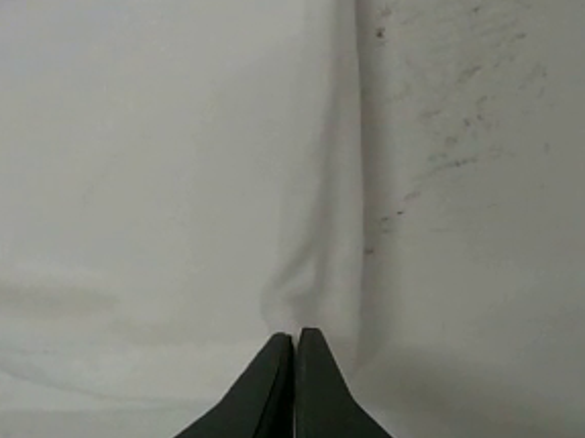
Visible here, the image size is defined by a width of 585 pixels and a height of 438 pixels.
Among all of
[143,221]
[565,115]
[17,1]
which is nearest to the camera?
[565,115]

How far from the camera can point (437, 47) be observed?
171 millimetres

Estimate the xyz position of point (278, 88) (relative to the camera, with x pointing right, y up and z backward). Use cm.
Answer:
(-0.3, 3.2, -19.7)

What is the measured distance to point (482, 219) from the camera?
16.7 centimetres

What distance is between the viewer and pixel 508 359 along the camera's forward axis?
0.164m

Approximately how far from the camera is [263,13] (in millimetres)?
200

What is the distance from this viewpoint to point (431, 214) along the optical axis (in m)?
0.174

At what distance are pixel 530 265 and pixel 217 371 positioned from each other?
0.093m

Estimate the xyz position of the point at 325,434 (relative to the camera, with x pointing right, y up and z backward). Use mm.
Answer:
(4, -26, -95)

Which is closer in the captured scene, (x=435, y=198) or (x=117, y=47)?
(x=435, y=198)

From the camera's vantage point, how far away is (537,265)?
0.159 m

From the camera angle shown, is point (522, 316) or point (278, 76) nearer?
point (522, 316)

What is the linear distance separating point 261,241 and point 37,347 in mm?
106

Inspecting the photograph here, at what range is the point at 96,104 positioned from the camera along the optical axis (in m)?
0.241

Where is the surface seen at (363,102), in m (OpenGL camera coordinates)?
(0.016, 0.026, -0.183)

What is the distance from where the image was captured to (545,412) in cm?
16.0

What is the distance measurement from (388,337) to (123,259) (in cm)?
9.2

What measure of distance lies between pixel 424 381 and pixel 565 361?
1.30 inches

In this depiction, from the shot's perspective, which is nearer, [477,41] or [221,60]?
[477,41]

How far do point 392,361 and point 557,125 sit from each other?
0.064 m

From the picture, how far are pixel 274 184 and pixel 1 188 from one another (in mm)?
121

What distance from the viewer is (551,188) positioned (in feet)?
0.514

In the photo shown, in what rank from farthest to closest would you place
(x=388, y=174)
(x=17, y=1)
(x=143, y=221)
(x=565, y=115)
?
(x=17, y=1), (x=143, y=221), (x=388, y=174), (x=565, y=115)
